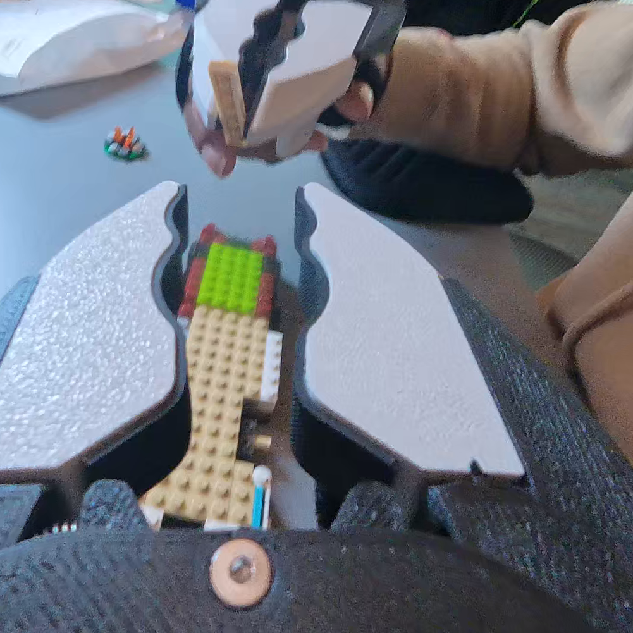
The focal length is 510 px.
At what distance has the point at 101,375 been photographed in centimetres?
7.4

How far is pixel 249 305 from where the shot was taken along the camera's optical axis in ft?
0.906

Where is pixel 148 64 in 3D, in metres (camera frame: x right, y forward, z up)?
(-0.180, 0.485, 0.270)

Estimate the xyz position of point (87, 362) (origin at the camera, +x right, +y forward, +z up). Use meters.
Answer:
(-0.035, 0.075, -0.006)

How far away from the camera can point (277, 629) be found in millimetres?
52

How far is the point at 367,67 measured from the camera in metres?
0.205

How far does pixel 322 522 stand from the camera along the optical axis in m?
0.241

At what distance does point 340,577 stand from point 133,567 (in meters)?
0.020

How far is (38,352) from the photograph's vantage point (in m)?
0.075

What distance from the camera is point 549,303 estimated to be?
38.3cm

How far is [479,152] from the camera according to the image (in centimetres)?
41.9

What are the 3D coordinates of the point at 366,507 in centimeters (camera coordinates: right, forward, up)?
(0.5, 6.5, -2.1)

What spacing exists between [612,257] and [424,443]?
11.55 inches

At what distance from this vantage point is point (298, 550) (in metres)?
0.057
